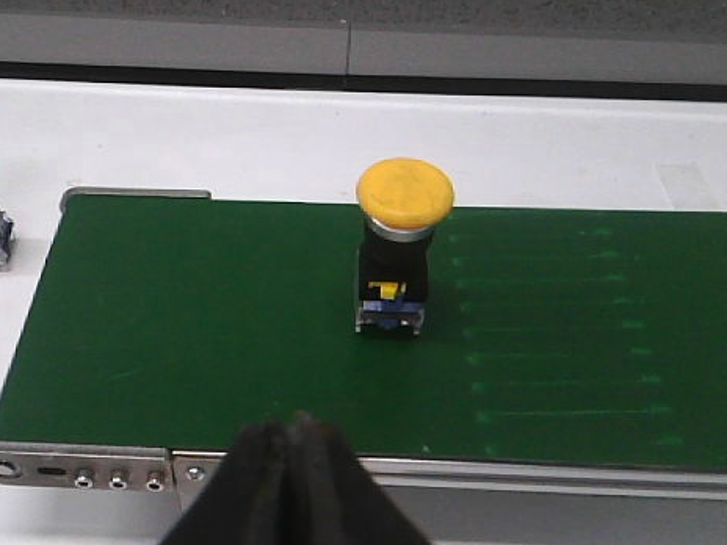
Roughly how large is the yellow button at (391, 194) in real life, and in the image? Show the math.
Real size ≈ 3.8 cm
Opposite edges: (358, 194), (453, 194)
Size in the image = 453 − 358 = 95 px
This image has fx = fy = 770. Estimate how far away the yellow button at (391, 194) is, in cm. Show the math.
Depth = focal length × real size ÷ size in the image = 770 × 3.8 ÷ 95 = 30.8 cm
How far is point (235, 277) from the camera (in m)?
0.369
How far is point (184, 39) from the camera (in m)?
0.566
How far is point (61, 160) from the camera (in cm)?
53.1
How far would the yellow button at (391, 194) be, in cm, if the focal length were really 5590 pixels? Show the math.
Depth = focal length × real size ÷ size in the image = 5590 × 3.8 ÷ 95 = 223.6 cm
